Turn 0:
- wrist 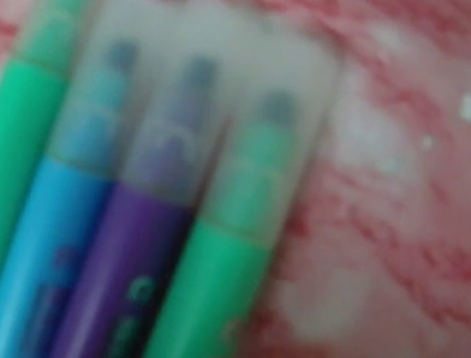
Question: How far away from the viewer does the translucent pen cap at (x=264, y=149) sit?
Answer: Approx. 8.9 cm

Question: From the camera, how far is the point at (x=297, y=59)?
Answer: Approx. 9.6 cm

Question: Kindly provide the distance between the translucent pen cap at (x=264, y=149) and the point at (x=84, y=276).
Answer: Approx. 3.9 cm

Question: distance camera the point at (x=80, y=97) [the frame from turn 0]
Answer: Approx. 9.0 cm

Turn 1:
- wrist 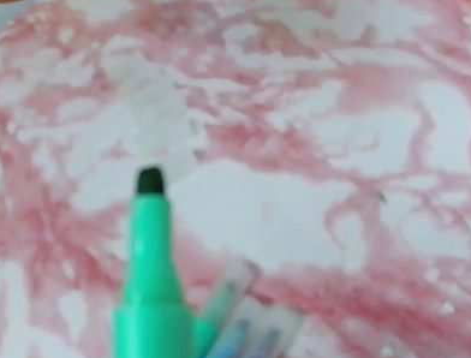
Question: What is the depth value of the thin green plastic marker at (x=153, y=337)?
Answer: Approx. 8.0 cm

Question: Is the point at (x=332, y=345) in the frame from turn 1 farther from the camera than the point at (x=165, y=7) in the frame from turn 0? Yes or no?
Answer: Yes

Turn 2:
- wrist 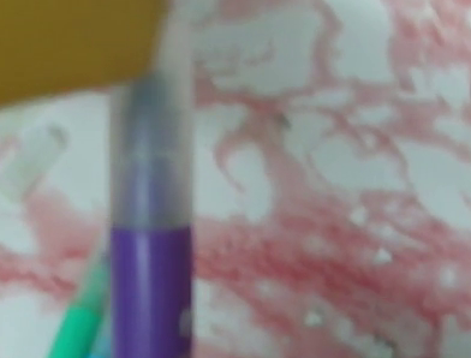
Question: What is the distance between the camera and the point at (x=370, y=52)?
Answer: Approx. 23.5 cm

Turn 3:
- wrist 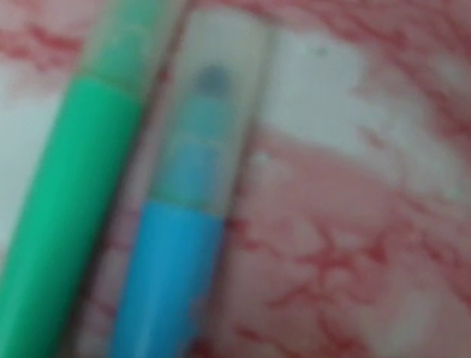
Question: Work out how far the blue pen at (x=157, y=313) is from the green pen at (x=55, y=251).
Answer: Approx. 2.1 cm

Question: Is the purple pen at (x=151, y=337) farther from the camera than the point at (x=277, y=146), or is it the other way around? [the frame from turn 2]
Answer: The point at (x=277, y=146)

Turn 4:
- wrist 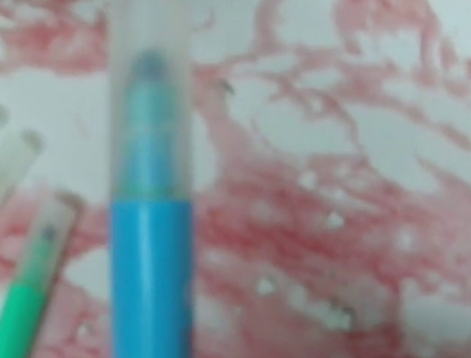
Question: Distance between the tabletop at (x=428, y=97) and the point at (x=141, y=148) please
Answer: Approx. 16.9 cm

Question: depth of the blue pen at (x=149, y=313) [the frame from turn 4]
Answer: Approx. 7.9 cm

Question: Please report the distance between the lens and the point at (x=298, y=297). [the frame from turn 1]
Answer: Approx. 24.2 cm

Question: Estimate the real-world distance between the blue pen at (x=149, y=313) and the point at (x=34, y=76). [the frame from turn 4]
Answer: Approx. 18.1 cm

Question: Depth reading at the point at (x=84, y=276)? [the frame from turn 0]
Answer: Approx. 8.6 cm

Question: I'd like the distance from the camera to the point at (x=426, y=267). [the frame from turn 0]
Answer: Approx. 9.1 cm

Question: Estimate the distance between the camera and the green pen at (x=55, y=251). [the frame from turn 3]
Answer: Approx. 8.2 cm

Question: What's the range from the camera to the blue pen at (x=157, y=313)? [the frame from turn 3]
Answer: Approx. 7.8 cm

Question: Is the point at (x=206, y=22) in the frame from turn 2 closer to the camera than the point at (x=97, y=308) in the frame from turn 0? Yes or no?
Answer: No

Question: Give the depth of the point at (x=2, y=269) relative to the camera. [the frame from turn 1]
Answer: Approx. 29.5 cm

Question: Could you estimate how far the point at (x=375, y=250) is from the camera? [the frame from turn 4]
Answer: Approx. 18.5 cm

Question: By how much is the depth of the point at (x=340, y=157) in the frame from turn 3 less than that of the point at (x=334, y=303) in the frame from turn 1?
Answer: 13.9 cm

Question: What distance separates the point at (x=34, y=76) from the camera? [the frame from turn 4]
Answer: Approx. 22.3 cm

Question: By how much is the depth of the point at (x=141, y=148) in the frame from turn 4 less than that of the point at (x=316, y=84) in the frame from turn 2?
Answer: 14.7 cm

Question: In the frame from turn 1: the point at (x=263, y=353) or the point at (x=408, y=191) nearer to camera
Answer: The point at (x=263, y=353)

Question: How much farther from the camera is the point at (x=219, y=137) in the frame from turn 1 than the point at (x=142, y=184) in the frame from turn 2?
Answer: 24.5 cm

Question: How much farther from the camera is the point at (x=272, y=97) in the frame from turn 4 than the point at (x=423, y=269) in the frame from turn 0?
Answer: 12.2 cm

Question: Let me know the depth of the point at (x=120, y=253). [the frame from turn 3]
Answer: Approx. 9.4 cm

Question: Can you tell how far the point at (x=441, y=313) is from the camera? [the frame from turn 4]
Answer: Approx. 17.4 cm

